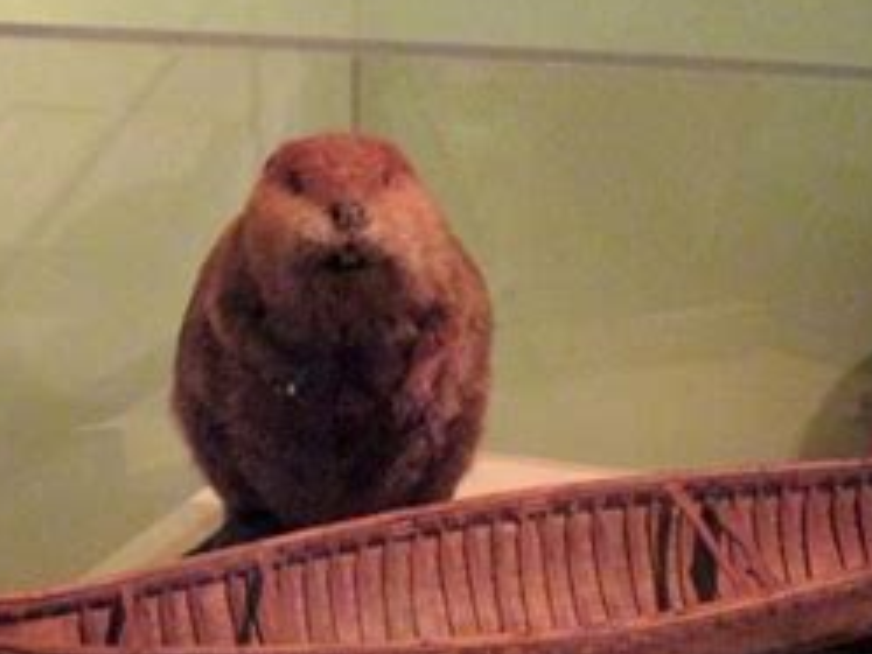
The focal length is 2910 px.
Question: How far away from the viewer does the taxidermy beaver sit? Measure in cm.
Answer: 253 centimeters.

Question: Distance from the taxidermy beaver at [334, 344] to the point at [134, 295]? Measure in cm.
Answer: 52 centimeters.

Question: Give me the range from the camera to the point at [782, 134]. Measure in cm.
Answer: 304 centimeters.

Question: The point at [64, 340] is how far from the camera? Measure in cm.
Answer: 295 centimeters.

